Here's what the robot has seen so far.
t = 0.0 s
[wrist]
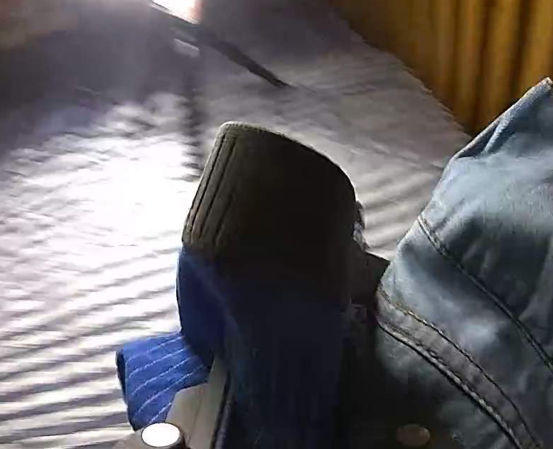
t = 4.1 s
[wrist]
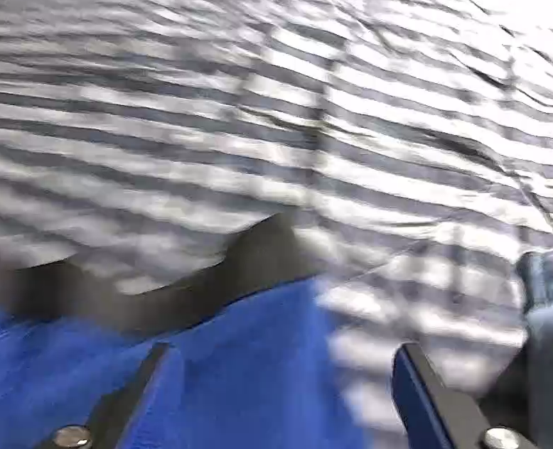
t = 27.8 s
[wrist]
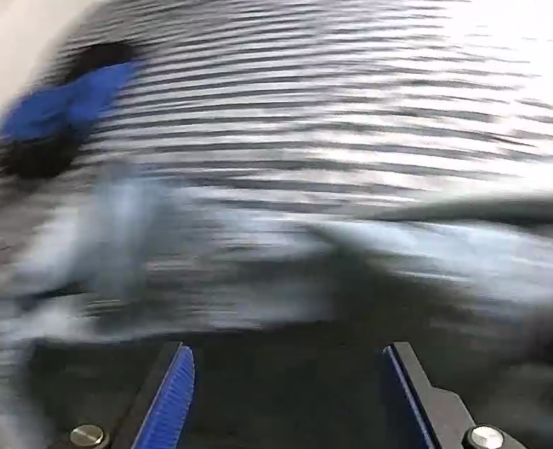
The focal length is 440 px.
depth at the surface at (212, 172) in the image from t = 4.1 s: 235 millimeters
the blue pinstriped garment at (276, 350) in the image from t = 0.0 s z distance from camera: 89 millimeters
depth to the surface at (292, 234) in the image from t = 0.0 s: 92 millimeters
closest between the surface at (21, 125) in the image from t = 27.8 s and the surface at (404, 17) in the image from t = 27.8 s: The surface at (404, 17) in the image from t = 27.8 s
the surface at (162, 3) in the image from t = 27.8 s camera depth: 835 millimeters
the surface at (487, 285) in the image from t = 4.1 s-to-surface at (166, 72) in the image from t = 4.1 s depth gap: 79 millimeters
